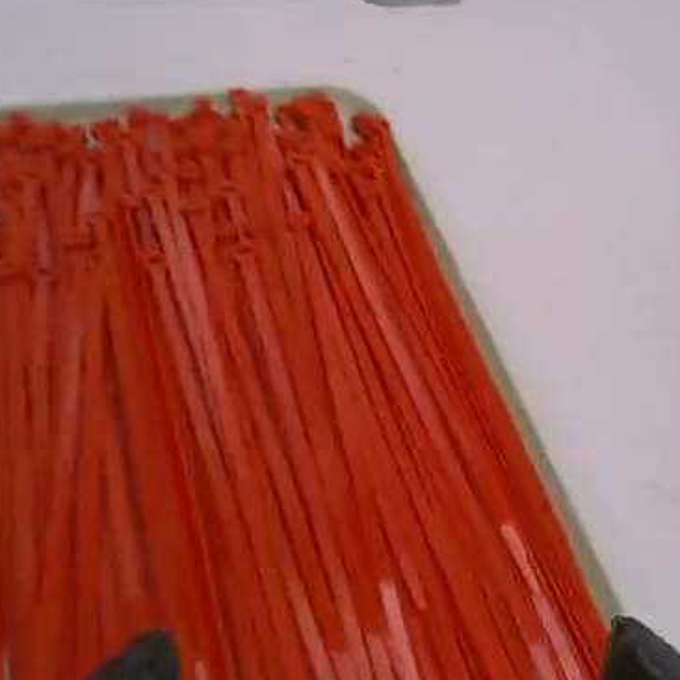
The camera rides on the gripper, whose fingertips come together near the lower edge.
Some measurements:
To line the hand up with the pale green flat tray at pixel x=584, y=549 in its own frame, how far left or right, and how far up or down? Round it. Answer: right 7 centimetres, down 9 centimetres
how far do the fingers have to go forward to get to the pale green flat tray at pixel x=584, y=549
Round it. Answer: 14 centimetres
